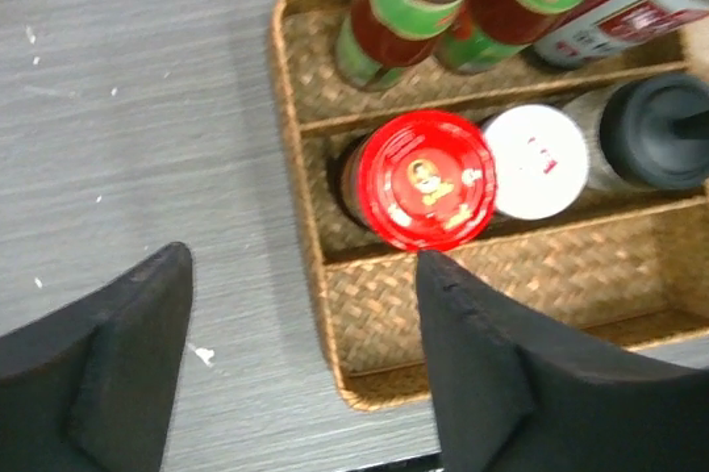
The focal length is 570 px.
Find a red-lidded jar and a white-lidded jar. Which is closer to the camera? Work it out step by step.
Red-lidded jar: pixel (417, 176), depth ≈ 25.6 cm
White-lidded jar: pixel (534, 137), depth ≈ 30.1 cm
Comparison: 25.6 < 30.1
Answer: red-lidded jar
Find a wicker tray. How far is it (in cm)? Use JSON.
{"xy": [654, 268], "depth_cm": 40.6}
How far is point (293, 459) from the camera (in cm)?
39.2
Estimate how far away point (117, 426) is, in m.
0.093
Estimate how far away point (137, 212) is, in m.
0.385
